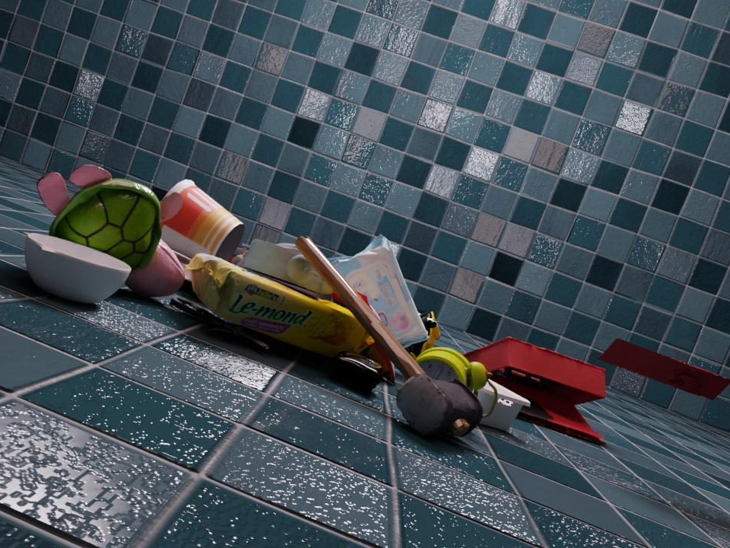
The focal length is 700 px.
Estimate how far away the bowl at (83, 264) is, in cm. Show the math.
Endpoints: (24, 244), (128, 276)
Physical span ~ 11.9 cm
Span in pixels = sqrt((128 - 24)**2 + (276 - 244)**2) = 109 px
Depth = focal length * physical span / span in pixels = 700 * 11.9 / 109 = 76.4 cm
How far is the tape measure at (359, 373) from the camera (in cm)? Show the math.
Endpoints: (332, 359), (379, 383)
Physical span ~ 6.6 cm
Span in pixels = sqrt((379 - 332)**2 + (383 - 359)**2) = 53 px
Depth = focal length * physical span / span in pixels = 700 * 6.6 / 53 = 87.2 cm
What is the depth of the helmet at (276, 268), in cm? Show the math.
Endpoints: (235, 251), (332, 289)
Physical span ~ 16.8 cm
Span in pixels = sqrt((332 - 235)**2 + (289 - 251)**2) = 104 px
Depth = focal length * physical span / span in pixels = 700 * 16.8 / 104 = 113.1 cm
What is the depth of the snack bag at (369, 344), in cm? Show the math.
Endpoints: (332, 292), (392, 384)
Physical span ~ 15.8 cm
Span in pixels = sqrt((392 - 332)**2 + (384 - 292)**2) = 110 px
Depth = focal length * physical span / span in pixels = 700 * 15.8 / 110 = 100.5 cm
